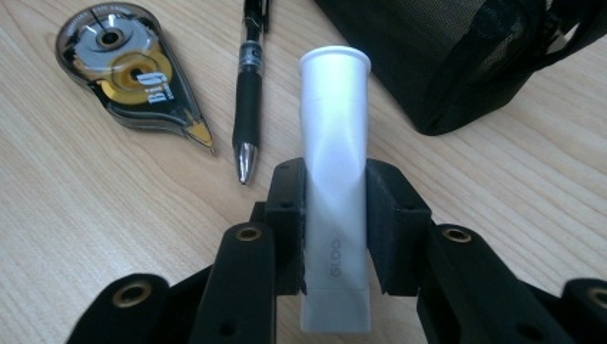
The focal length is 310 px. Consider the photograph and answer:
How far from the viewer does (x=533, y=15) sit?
0.09m

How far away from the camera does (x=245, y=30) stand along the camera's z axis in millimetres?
157

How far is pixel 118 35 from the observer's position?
0.15 metres

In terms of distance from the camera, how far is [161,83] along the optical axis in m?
0.14

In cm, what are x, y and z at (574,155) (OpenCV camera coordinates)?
(12.3, -0.7, 13.9)

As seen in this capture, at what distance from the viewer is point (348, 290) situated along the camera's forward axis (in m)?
0.09

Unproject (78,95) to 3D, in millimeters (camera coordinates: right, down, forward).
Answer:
(-109, -37, 150)

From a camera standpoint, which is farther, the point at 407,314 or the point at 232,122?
the point at 232,122

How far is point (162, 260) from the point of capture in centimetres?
11.8

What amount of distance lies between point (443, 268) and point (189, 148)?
11.3 cm

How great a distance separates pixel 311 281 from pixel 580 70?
0.18m

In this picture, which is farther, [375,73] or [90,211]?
[375,73]

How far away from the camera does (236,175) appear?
13.3cm

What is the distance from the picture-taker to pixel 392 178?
0.09 metres

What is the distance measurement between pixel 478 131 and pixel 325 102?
3.49 inches

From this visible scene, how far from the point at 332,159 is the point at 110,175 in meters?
0.10

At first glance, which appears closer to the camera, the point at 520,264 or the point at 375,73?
the point at 520,264

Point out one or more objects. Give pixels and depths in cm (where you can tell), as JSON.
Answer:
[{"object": "black mesh pouch", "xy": [444, 49]}, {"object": "white glue stick", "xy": [332, 156], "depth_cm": 9.4}, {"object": "black pen", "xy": [248, 92], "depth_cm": 14.0}, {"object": "correction tape dispenser", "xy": [132, 68], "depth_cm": 14.0}]
